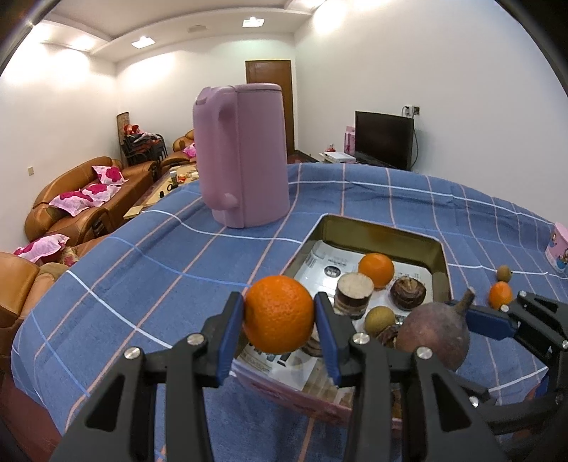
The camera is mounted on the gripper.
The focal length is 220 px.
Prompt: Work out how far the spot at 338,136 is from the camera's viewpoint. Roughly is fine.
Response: 100 inches

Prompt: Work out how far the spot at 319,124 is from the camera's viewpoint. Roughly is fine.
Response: 118 inches

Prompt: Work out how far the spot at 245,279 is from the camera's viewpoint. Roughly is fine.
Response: 9 inches

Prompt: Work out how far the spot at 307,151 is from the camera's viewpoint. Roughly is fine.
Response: 147 inches

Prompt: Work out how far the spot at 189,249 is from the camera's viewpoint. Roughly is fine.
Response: 11 inches

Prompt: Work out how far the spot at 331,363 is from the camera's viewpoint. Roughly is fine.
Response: 3 inches

